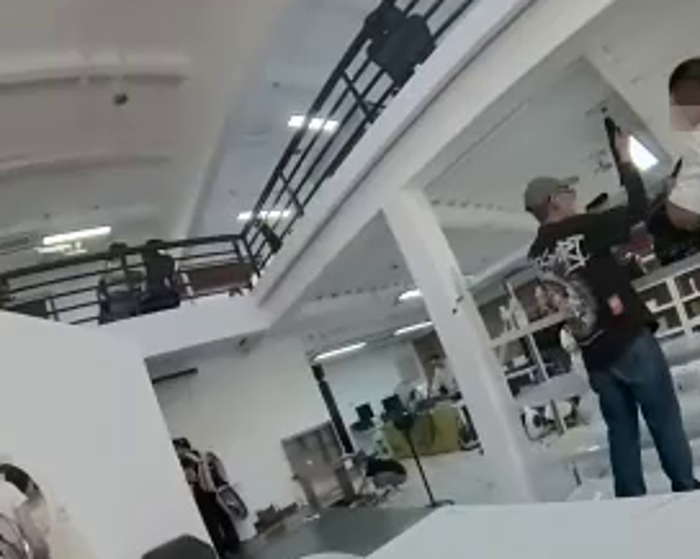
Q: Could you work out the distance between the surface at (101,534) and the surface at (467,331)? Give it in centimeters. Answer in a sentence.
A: Between the surface at (101,534) and the surface at (467,331), the distance is 255 centimeters.
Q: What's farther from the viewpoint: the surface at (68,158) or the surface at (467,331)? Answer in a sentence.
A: Of the surface at (68,158) and the surface at (467,331), the one sitting further away is the surface at (68,158).
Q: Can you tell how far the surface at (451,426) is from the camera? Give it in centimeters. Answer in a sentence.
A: The camera depth at the surface at (451,426) is 569 centimeters.
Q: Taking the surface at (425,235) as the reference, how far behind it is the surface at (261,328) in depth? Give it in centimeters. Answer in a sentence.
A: The front-to-back separation from the surface at (425,235) back to the surface at (261,328) is 183 centimeters.
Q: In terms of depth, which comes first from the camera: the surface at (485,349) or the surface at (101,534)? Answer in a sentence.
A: For the surface at (485,349) versus the surface at (101,534), closer to the camera is the surface at (101,534).
